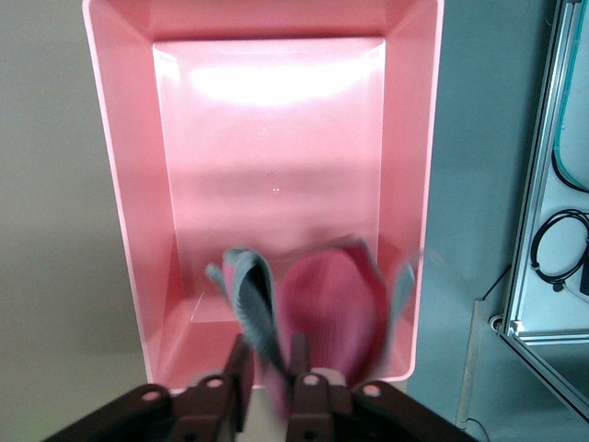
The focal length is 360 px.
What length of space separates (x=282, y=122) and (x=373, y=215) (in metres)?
0.14

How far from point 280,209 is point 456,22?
0.831ft

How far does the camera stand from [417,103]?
0.29 m

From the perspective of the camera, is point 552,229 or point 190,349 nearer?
point 190,349

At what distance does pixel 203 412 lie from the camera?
98mm

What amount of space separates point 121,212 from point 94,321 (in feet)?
0.66

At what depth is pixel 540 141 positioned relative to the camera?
1.217 feet

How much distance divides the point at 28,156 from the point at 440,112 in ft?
1.37

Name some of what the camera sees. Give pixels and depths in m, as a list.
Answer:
- pink bin (121, 184): 0.271 m

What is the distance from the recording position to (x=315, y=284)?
0.27 metres

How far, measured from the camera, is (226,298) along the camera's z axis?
1.318 ft

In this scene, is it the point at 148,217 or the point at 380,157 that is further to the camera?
the point at 380,157

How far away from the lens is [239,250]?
0.39 metres

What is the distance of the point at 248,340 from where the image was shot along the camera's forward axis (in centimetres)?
15.2

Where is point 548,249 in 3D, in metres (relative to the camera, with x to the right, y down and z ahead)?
(0.289, 0.031, 0.406)

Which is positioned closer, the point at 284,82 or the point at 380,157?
the point at 284,82

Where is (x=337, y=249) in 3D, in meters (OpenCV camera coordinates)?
(0.044, 0.029, 0.388)

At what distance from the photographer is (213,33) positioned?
319 millimetres
